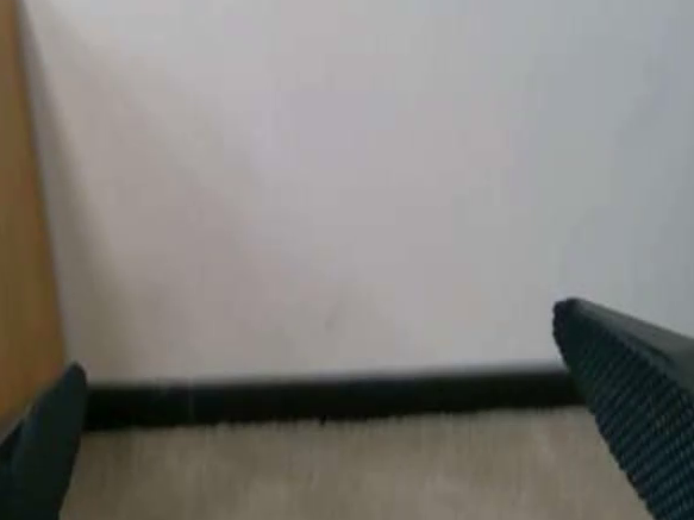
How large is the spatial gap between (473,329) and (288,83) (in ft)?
1.111

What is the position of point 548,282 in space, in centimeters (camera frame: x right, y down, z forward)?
(25.1, 2.1, 76.5)

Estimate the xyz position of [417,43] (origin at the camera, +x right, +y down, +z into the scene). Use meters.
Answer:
(0.075, -0.179, 0.651)

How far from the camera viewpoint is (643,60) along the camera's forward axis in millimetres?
687

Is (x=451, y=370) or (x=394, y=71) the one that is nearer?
(x=394, y=71)

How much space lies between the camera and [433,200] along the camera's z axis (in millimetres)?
712

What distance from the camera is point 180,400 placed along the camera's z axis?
762 millimetres

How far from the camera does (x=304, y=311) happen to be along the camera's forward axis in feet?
2.428

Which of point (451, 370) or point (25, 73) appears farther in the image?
point (451, 370)

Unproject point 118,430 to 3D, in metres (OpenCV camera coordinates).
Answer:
(-0.312, 0.175, 0.764)

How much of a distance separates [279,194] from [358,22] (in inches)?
6.79

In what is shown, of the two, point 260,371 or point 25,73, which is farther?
point 260,371

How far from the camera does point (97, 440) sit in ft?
2.452

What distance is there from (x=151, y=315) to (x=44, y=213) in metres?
0.159

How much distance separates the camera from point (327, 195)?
694 millimetres

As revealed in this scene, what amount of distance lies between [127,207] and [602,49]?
560 mm

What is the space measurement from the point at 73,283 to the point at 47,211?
2.99 inches

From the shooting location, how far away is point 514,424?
815 mm

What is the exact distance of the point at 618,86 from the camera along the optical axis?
27.31 inches

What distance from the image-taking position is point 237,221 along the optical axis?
2.268ft

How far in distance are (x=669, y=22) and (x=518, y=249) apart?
24.5cm
